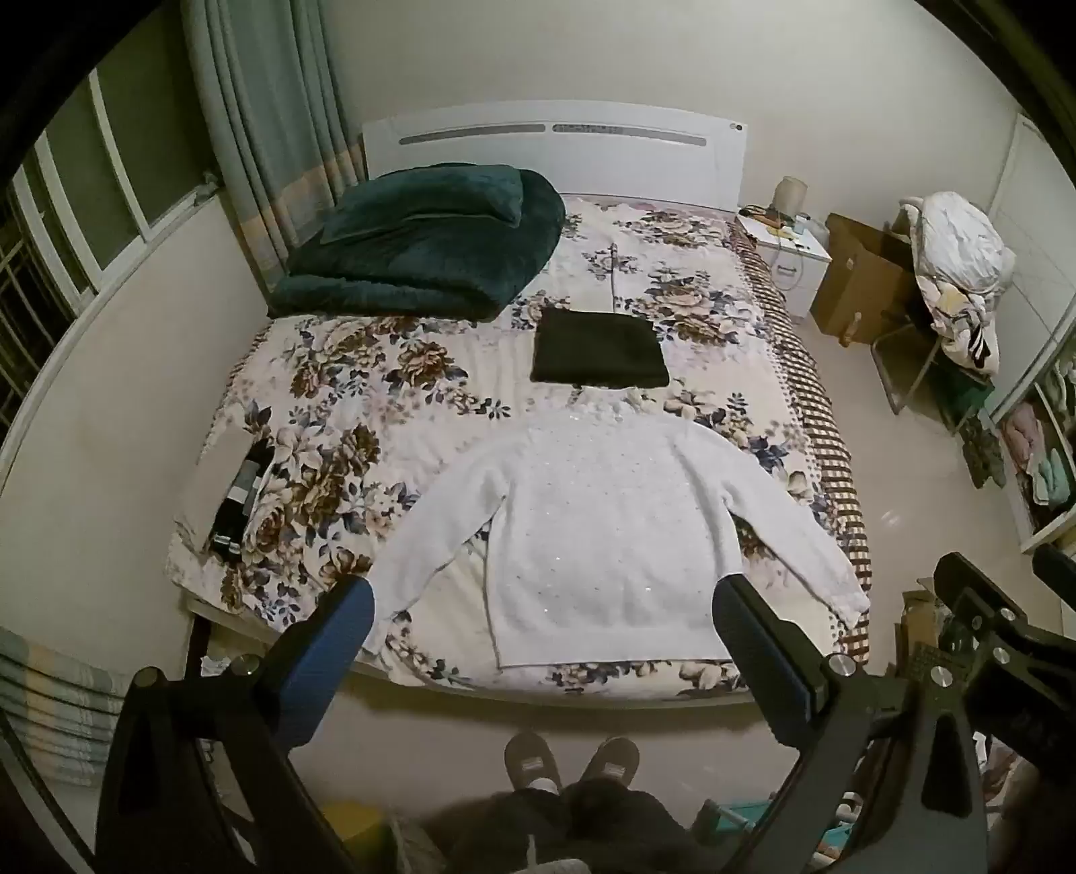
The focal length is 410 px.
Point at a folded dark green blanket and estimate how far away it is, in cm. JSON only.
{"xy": [424, 243], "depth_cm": 104.5}
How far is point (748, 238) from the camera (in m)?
1.440
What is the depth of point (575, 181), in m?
1.575
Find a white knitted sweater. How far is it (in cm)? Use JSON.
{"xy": [599, 532], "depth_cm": 73.2}
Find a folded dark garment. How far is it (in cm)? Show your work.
Position in the image: (597, 355)
Opposite edges: (534, 342), (662, 354)
Size in pixels = sqrt((662 - 534)^2 + (354 - 342)^2) = 129 px
Actual size: about 30.9 cm
Depth = focal length * actual size / size in pixels = 410 * 30.9 / 129 = 98.2 cm
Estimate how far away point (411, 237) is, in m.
1.062
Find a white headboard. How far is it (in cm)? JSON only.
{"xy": [552, 155], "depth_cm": 149.0}
